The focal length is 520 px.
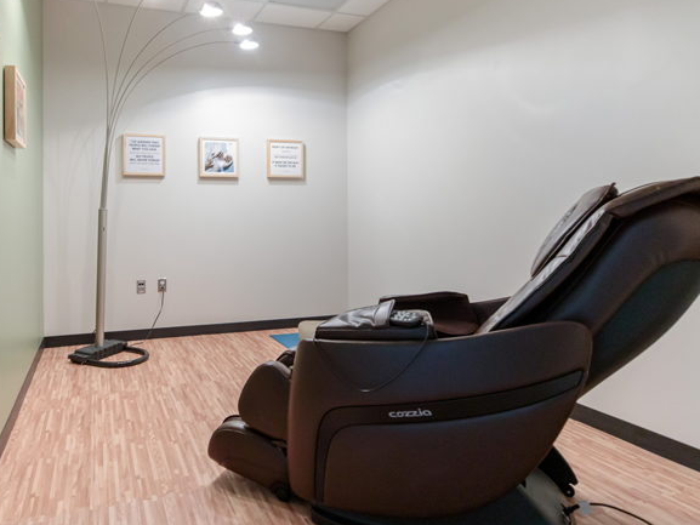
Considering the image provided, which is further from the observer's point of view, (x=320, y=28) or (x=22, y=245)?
(x=320, y=28)

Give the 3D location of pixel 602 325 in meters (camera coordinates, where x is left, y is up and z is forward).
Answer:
(-0.58, -0.15, 1.29)

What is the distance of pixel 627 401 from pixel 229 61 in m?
3.56

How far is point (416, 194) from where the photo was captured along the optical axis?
144 inches

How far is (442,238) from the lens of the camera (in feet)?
11.1

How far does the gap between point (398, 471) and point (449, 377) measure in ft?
0.95

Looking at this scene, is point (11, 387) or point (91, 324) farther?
point (91, 324)

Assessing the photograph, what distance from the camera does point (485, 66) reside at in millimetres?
2994

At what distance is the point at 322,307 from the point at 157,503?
117 inches

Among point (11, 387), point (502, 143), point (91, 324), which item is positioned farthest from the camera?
point (91, 324)

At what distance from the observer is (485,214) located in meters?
3.02

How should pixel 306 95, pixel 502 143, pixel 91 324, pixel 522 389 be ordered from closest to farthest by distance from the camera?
1. pixel 522 389
2. pixel 502 143
3. pixel 91 324
4. pixel 306 95

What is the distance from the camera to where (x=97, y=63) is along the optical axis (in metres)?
3.62

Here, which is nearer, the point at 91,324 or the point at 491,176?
the point at 491,176

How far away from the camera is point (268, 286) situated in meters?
4.33

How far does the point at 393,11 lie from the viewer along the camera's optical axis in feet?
12.6

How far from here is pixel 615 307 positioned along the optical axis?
1.25 m

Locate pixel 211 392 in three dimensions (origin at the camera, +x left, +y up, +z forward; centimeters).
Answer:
(75, -70, 275)

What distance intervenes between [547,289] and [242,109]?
135 inches

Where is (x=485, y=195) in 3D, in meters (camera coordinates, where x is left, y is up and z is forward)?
(-0.76, 0.38, 3.02)

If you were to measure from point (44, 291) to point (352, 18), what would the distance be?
3234mm

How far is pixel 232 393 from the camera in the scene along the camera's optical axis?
9.01 ft

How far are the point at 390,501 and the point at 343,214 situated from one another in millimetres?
3352
